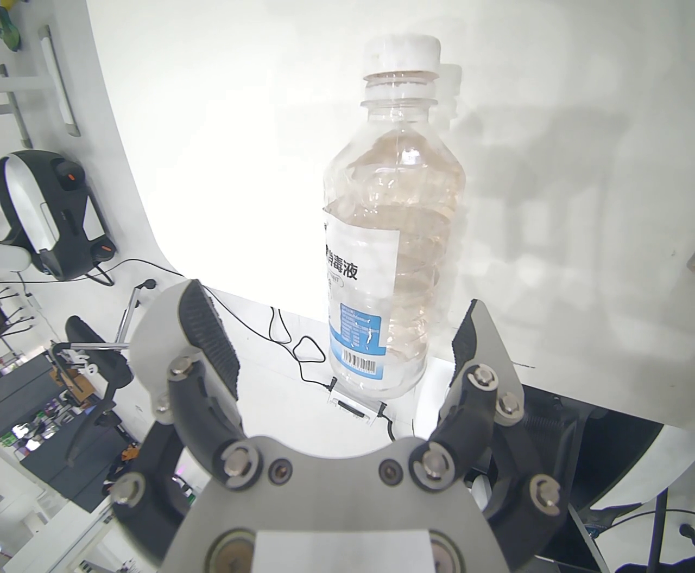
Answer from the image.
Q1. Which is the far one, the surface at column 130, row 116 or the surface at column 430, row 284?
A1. surface at column 130, row 116

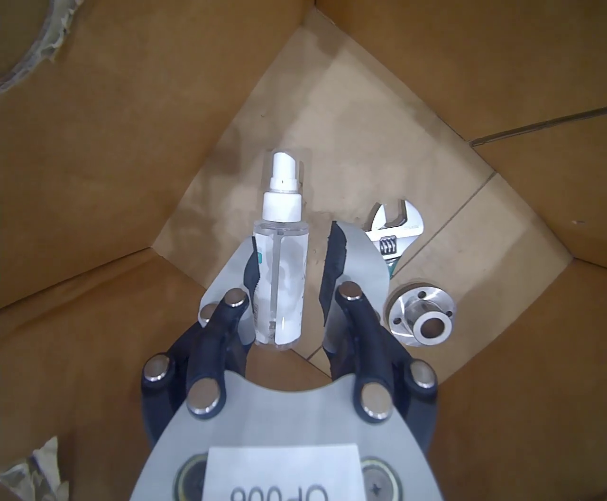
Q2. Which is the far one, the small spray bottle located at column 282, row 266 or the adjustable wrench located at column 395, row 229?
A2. adjustable wrench

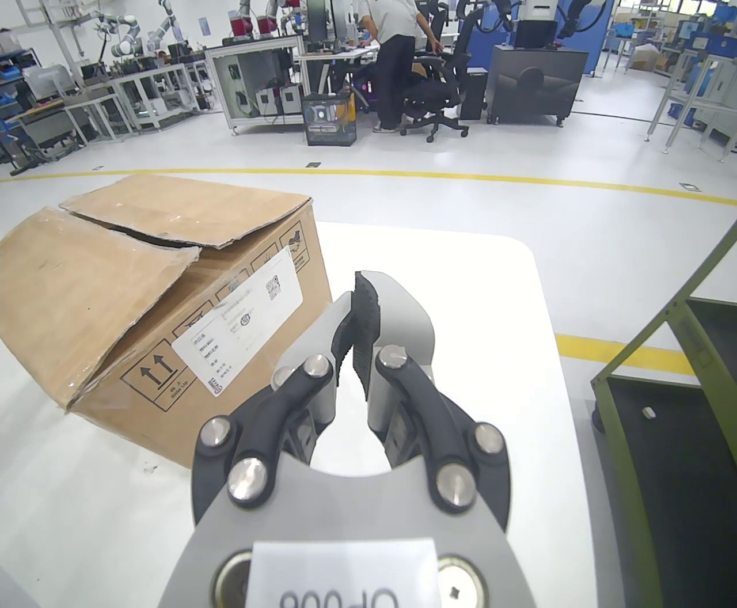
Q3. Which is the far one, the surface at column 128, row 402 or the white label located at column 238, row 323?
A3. white label located at column 238, row 323

